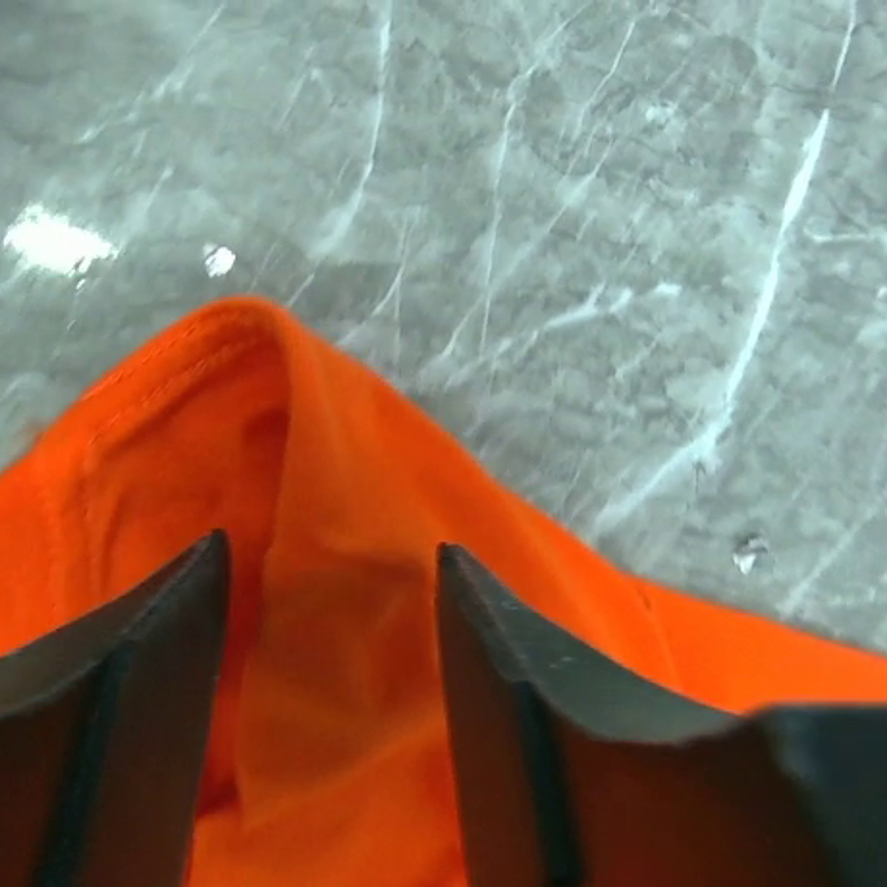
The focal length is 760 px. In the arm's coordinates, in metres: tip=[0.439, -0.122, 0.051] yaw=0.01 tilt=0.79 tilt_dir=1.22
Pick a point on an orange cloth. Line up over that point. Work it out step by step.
Orange cloth: at (238, 425)
Going straight down, the gripper lands at: (329, 555)
Gap right in the image: about -0.014 m
Gap up in the image: about 0.024 m
Image right, in the arm's axes = (cos(yaw), sin(yaw)) = (cos(0.01), sin(0.01)) = (1.000, 0.010)
Image up, in the arm's axes = (-sin(yaw), cos(yaw)) = (-0.010, 1.000)
Move = gap right * image right + gap up * image up = -0.014 * (1.000, 0.010) + 0.024 * (-0.010, 1.000) = (-0.014, 0.024) m
Goal = tip + move = (0.439, -0.122) + (-0.014, 0.024) = (0.425, -0.098) m
Length of the move = sqrt((-0.014)^2 + 0.024^2) = 0.028 m
Already lined up (within 0.02 m)? 0.028 >= 0.02, so no
